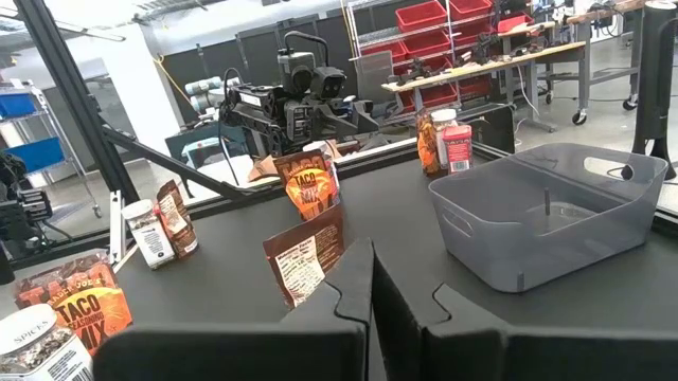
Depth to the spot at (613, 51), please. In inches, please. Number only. 168.2
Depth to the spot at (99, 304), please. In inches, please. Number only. 13.5
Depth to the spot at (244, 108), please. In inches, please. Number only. 31.8
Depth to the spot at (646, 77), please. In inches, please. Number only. 89.2
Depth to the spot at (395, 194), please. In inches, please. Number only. 24.4
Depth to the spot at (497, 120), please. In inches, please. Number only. 107.6
